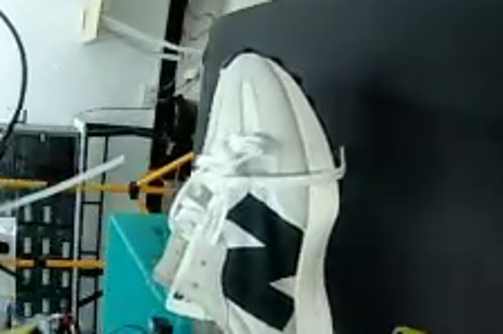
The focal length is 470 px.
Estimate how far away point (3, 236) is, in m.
2.786
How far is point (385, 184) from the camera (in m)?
0.446
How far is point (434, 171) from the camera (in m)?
0.388
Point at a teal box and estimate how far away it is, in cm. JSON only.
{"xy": [138, 236], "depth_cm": 79.9}
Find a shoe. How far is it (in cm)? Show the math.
Location: (257, 209)
Edge pixels: (171, 231), (328, 238)
Size in the image = sqrt((328 - 171)^2 + (238 - 231)^2) = 157 px
Actual size: about 12.3 cm
Depth = focal length * actual size / size in the image = 470 * 12.3 / 157 = 36.8 cm
